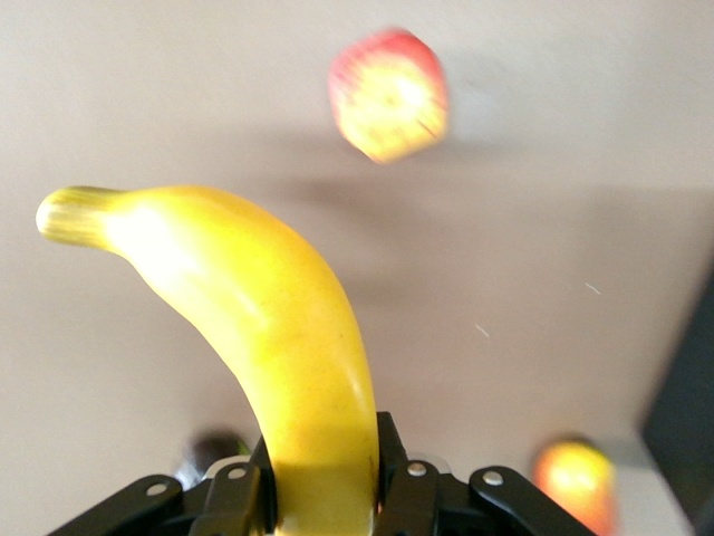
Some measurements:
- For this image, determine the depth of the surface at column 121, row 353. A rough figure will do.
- It's roughly 0.38 meters from the lens.
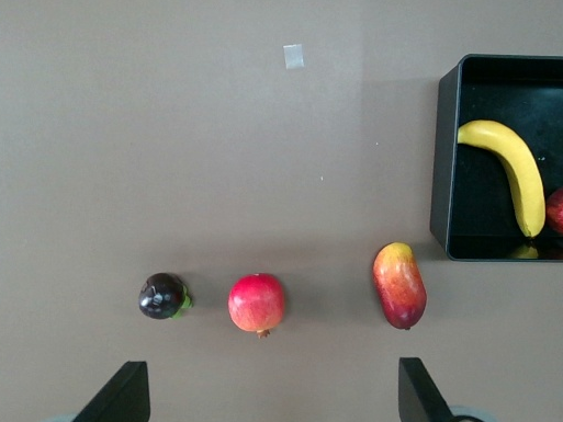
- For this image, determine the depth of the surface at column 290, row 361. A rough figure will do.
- It's roughly 0.64 meters from the lens.
